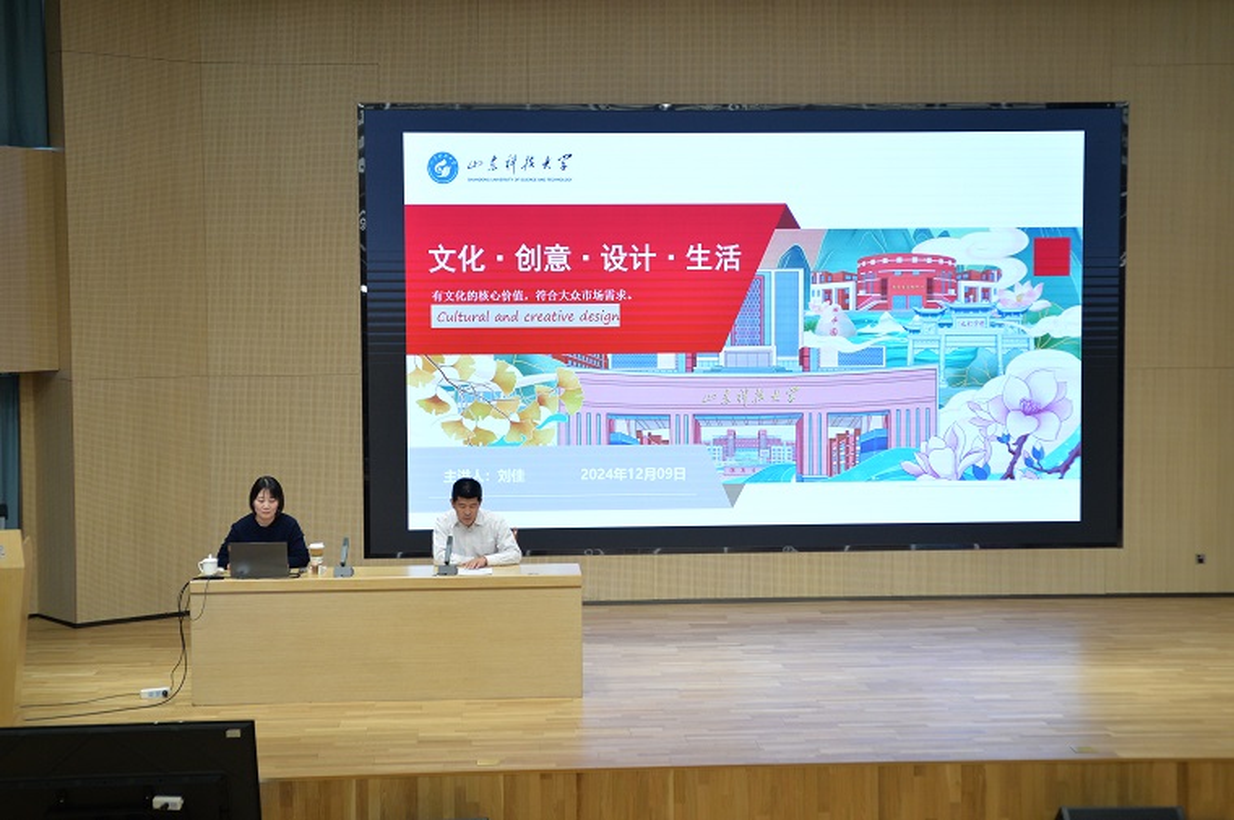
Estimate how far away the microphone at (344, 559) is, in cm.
1271.3
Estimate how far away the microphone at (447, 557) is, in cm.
1276.5
